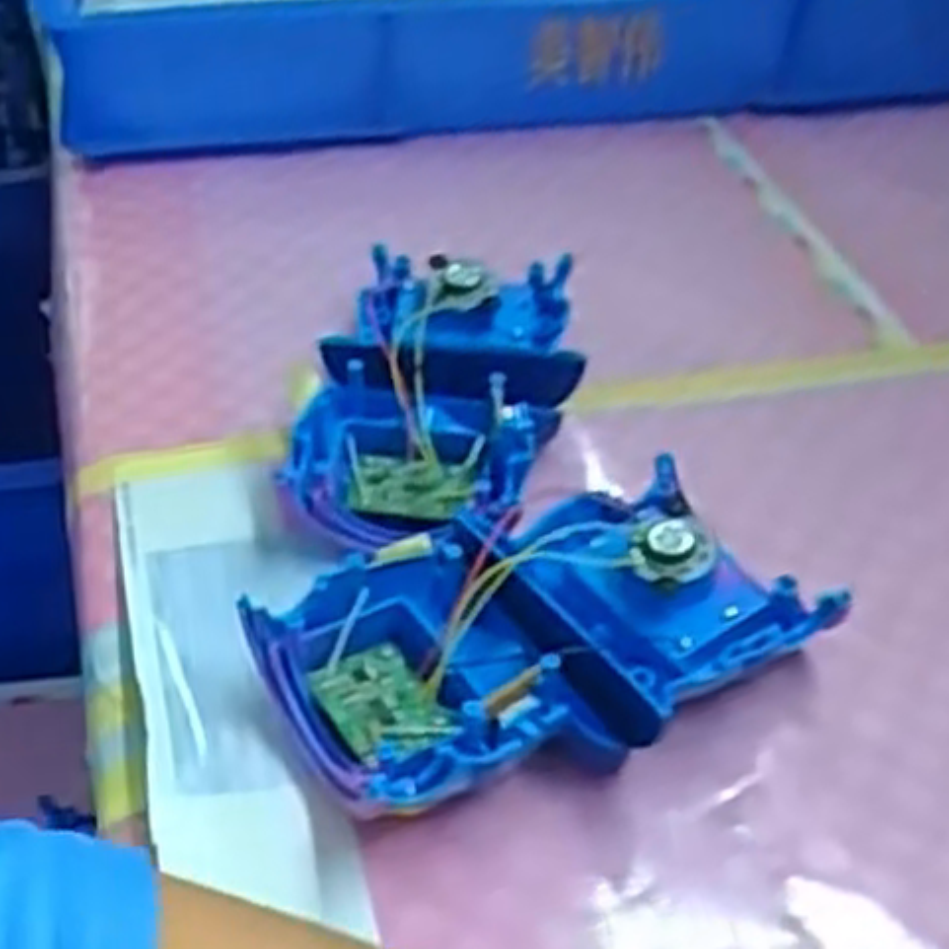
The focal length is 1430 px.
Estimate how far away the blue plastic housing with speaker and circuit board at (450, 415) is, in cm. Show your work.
Edge pixels: (296, 415), (563, 415)
True span ≈ 9.8 cm
Apparent span = 563 - 296 = 267 px
Distance = focal length × true span / apparent span = 1430 × 9.8 / 267 = 52.5 cm
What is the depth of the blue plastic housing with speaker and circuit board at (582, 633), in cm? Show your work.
Edge pixels: (333, 790), (850, 591)
True span ≈ 16.7 cm
Apparent span = √((850 - 333)² + (790 - 591)²) = 554 px
Distance = focal length × true span / apparent span = 1430 × 16.7 / 554 = 43.1 cm
